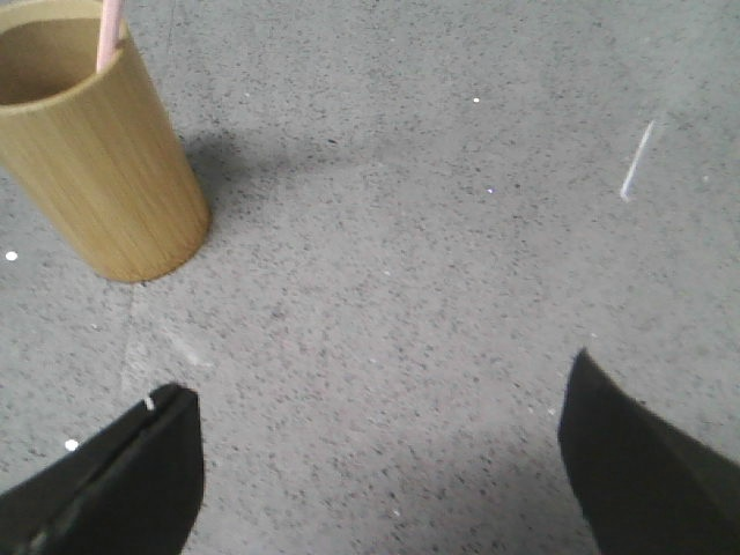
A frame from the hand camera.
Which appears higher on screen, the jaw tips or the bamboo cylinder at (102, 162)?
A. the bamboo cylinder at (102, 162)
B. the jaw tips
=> A
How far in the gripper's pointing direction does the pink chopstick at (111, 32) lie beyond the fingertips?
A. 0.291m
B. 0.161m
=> B
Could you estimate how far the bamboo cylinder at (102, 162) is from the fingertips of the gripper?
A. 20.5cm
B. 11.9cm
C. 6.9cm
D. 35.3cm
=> A
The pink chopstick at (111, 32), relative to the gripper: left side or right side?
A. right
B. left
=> B
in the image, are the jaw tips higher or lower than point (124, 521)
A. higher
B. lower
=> A
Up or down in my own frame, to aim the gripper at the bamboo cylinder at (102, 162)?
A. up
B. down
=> A
